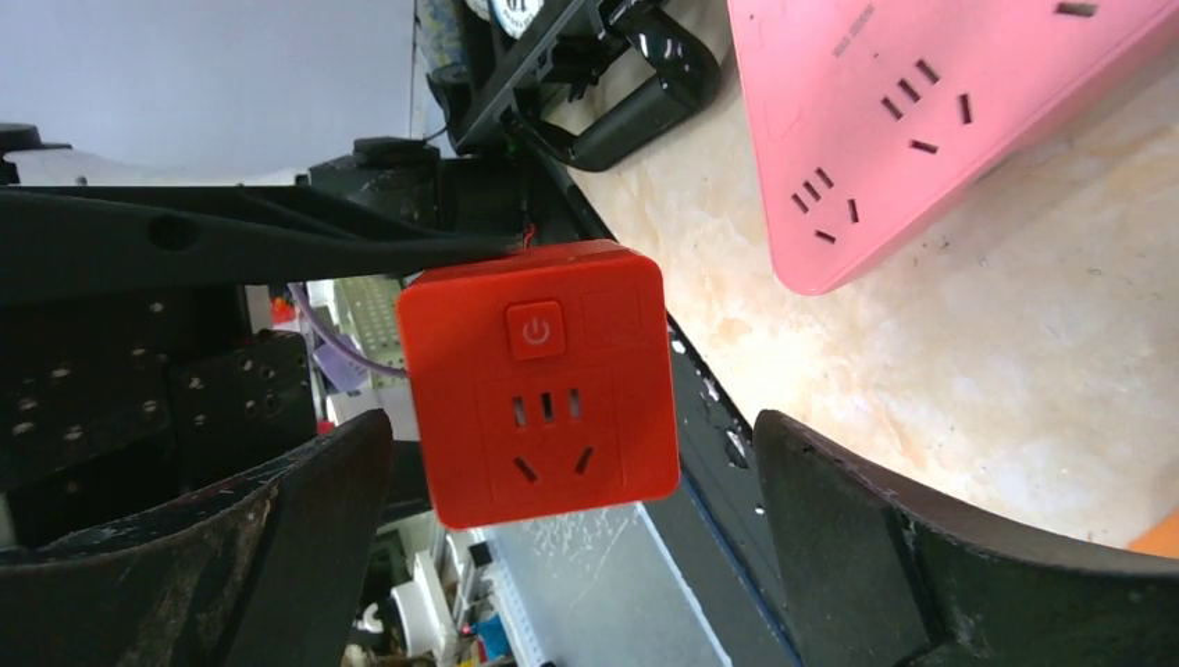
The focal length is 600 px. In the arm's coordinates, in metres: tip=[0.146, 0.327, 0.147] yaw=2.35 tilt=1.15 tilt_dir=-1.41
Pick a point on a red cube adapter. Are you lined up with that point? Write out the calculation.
Red cube adapter: at (534, 327)
Spot straight below the gripper: (573, 420)
Gap right in the picture ≈ 0.006 m, ignoring height (the point only appears left of the landing spot because of the viewpoint)
Gap up in the picture ≈ 0.028 m
Picture right, in the arm's axes = (cos(yaw), sin(yaw)) = (cos(2.35), sin(2.35)) = (-0.703, 0.711)
Picture up, in the arm's axes = (-sin(yaw), cos(yaw)) = (-0.711, -0.703)
Move = gap right * picture right + gap up * picture up = 0.006 * (-0.703, 0.711) + 0.028 * (-0.711, -0.703) = (-0.024, -0.015) m
Goal = tip + move = (0.146, 0.327) + (-0.024, -0.015) = (0.122, 0.312) m
Length of the move = sqrt((-0.024)^2 + (-0.015)^2) = 0.028 m
Lined up (within 0.02 m)? 0.028 >= 0.02, so no
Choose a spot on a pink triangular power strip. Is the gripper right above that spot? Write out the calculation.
Pink triangular power strip: at (903, 89)
Spot straight below the gripper: (573, 420)
Gap right in the picture ≈ 0.008 m
Gap up in the picture ≈ 0.081 m
Picture right, in the arm's axes = (cos(yaw), sin(yaw)) = (cos(2.35), sin(2.35)) = (-0.703, 0.711)
Picture up, in the arm's axes = (-sin(yaw), cos(yaw)) = (-0.711, -0.703)
Move = gap right * picture right + gap up * picture up = 0.008 * (-0.703, 0.711) + 0.081 * (-0.711, -0.703) = (-0.063, -0.051) m
Goal = tip + move = (0.146, 0.327) + (-0.063, -0.051) = (0.083, 0.276) m
Length of the move = sqrt((-0.063)^2 + (-0.051)^2) = 0.081 m
Lined up (within 0.02 m)? 0.081 >= 0.02, so no
